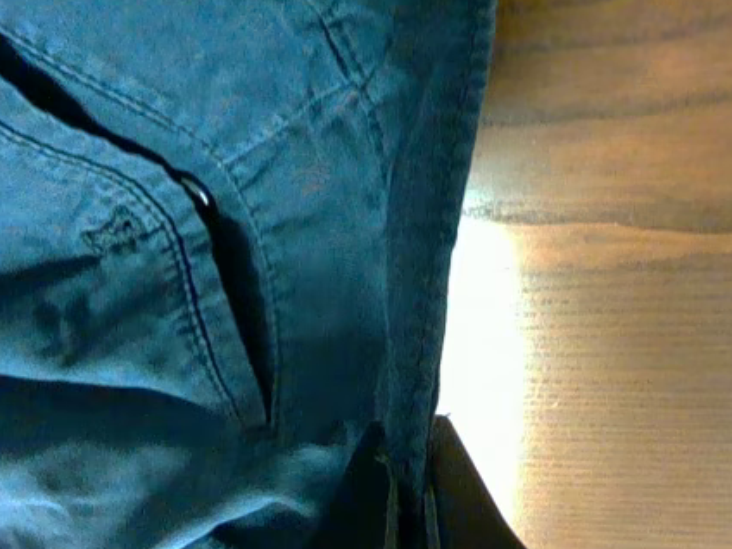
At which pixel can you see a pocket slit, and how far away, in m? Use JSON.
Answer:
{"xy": [233, 278], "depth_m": 0.178}

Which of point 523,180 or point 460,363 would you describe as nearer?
point 523,180

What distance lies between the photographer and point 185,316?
0.607ft

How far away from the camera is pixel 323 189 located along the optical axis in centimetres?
15.7

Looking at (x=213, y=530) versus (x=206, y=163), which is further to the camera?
(x=213, y=530)

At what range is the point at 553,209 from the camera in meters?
0.15

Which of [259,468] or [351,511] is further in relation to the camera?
[259,468]

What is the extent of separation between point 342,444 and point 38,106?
13.8 centimetres

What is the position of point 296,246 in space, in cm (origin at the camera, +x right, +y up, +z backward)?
(-2.0, 0.9, -16.7)

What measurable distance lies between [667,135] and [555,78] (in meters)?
0.03

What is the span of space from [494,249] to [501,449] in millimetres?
91

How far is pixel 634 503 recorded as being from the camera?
222 mm

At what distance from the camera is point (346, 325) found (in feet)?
0.57

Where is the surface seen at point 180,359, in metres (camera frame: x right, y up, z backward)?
(-0.061, -0.028, -0.192)

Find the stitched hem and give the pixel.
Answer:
[439,209]

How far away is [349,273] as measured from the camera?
16.7cm

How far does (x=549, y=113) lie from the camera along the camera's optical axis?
138mm

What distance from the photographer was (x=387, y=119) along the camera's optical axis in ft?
0.47

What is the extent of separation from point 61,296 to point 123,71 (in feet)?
0.26
